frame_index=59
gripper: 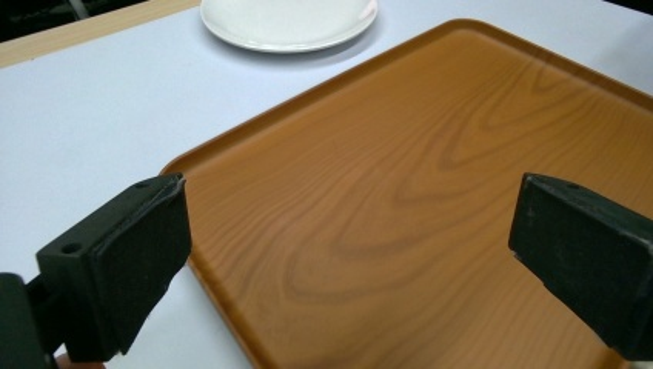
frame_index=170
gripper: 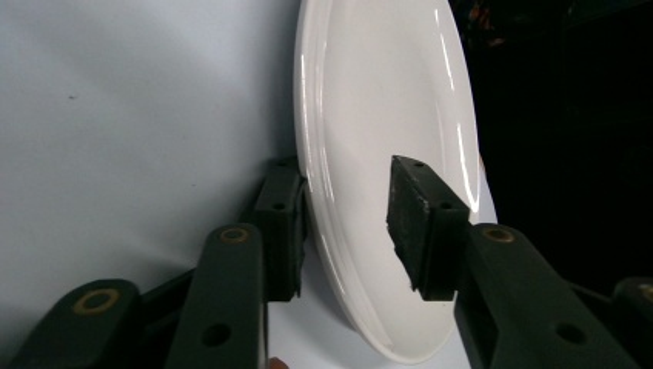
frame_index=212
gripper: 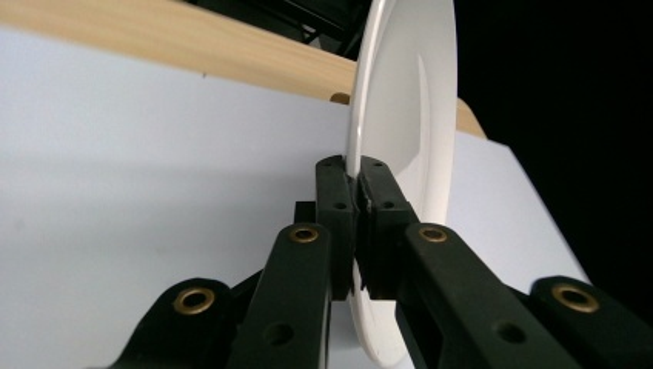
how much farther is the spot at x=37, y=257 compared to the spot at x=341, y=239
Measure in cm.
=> About 4.8 cm
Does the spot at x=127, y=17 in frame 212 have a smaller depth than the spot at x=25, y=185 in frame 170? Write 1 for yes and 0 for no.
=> 0
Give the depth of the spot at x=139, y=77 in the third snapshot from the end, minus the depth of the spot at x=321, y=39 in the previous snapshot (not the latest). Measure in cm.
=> 23.1 cm
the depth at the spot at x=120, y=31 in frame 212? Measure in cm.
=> About 23.3 cm
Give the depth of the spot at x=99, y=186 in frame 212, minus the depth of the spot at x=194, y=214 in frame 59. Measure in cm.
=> -6.7 cm
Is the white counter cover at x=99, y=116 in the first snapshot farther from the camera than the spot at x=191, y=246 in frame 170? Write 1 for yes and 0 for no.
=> 1
